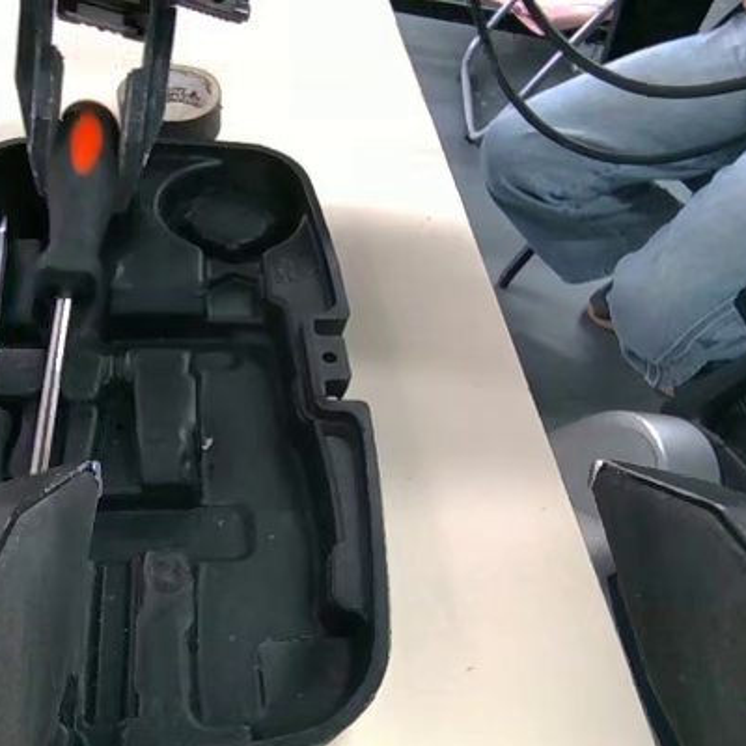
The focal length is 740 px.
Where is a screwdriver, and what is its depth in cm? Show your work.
Position in the image: (84, 163)
Opposite edges: (40, 285), (99, 291)
Size in pixels = √((99 - 40)² + (291 - 285)²) = 59 px
True size ≈ 2.0 cm
Distance from the camera = focal length · true size / size in pixels = 740 · 2.0 / 59 = 25.1 cm
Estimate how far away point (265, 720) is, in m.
0.20
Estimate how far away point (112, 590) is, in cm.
20.8
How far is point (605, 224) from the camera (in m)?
1.04
